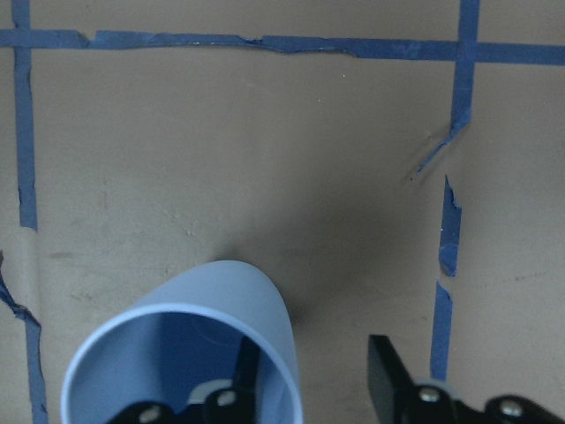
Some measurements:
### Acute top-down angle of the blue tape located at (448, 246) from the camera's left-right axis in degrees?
88

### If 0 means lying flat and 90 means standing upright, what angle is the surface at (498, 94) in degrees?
0

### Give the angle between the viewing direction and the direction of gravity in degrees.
9

